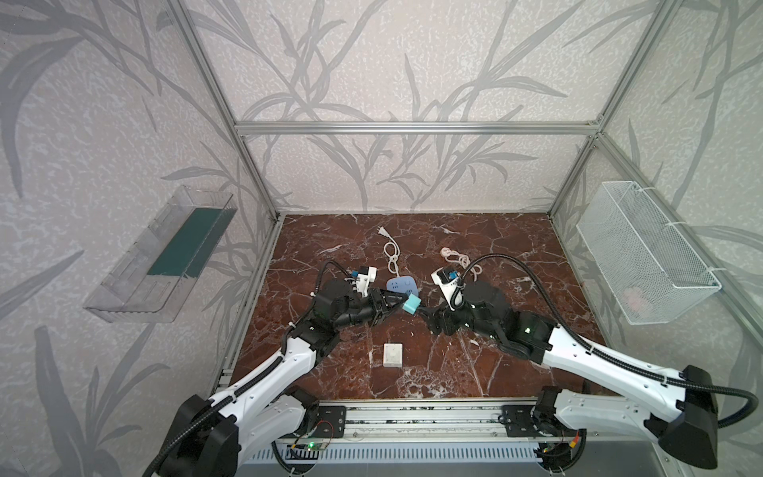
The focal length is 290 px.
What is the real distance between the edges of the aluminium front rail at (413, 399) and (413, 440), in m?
0.09
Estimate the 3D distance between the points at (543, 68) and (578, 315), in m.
0.77
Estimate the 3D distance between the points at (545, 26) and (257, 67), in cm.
80.1
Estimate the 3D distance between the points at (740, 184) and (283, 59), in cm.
112.1
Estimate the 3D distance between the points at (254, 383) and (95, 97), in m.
0.61
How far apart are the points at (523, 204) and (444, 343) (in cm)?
72.7
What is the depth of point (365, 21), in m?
0.76
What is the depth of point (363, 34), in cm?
78.3
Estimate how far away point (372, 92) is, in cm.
89.8
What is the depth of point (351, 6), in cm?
73.9
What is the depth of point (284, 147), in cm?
103.6
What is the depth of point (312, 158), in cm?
107.7
